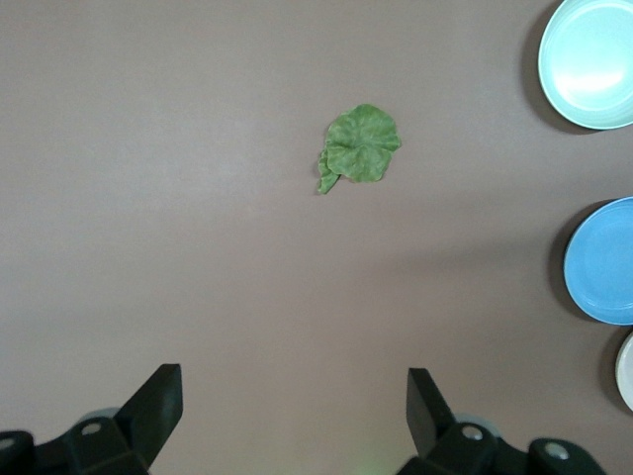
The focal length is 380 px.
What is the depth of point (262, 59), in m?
0.55
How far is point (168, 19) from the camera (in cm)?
54.8
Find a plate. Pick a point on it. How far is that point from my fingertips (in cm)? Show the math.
Where the fingertips would meet: at (295, 386), depth ~ 16.4 cm
Plate: at (598, 256), depth ~ 55.9 cm
Ahead = object depth - fingertip depth = 55.9 - 16.4 = 39.5 cm
Right of the fingertips ~ 42.1 cm
Down from the fingertips ~ -4.0 cm
Total distance = sqrt(ahead**2 + right**2 + down**2) = sqrt(39.5**2 + 42.1**2 + (-4.0)**2) = 57.9 cm
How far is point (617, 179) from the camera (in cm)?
55.9
